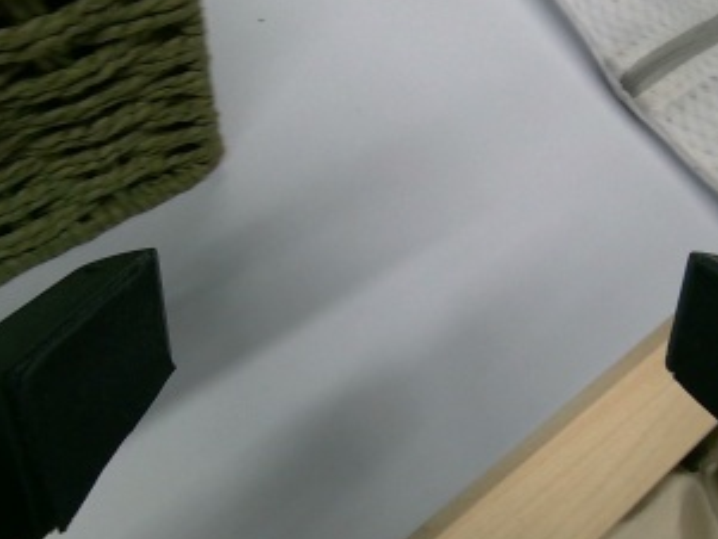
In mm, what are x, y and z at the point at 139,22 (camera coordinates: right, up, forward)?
(-44, 50, 106)

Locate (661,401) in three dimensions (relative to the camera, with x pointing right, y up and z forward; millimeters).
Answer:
(109, -48, 181)

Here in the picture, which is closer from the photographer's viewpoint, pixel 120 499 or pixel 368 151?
pixel 120 499

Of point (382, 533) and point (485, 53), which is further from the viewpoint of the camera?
point (485, 53)

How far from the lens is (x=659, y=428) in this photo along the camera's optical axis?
0.178m

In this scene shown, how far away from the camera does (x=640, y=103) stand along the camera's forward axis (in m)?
0.201

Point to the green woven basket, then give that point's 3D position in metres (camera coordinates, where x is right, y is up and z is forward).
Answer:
(22, 125), at (-0.071, 0.031, 0.112)

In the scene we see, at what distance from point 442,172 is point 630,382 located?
0.332ft

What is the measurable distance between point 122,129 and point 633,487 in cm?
19.0

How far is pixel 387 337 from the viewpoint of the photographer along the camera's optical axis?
15.8 centimetres

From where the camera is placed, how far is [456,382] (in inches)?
6.12

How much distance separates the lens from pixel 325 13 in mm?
196

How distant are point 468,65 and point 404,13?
0.033 meters

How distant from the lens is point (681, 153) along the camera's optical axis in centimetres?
19.5

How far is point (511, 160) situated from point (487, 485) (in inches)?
4.35

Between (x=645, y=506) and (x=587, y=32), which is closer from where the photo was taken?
(x=645, y=506)

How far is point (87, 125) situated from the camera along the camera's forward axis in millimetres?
122

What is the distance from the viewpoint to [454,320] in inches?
6.35
